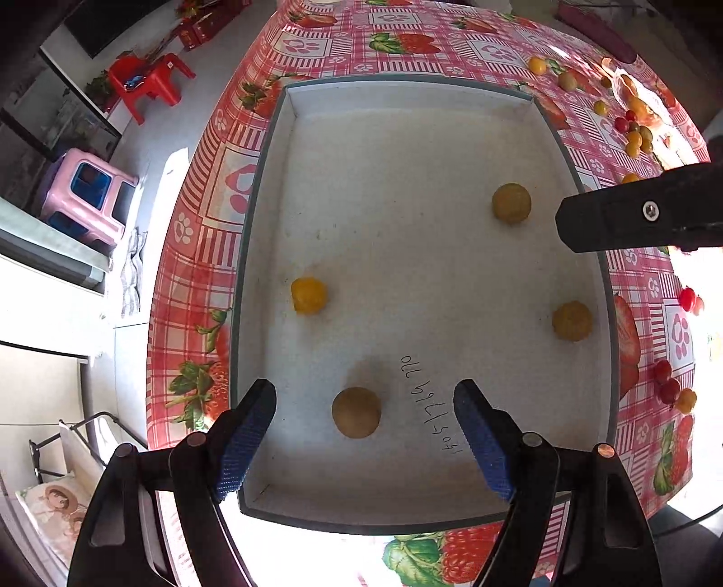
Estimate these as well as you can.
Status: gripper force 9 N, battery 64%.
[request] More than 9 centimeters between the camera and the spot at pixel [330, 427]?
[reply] yes
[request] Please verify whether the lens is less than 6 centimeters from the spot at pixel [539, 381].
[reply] no
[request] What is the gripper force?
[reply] 9 N
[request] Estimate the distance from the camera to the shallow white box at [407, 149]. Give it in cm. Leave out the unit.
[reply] 17.4
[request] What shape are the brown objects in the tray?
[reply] Round, like small balls
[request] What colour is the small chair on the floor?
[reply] The small chair is red.
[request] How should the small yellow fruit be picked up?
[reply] Grip it gently so that it doesn't get squashed or roll away.
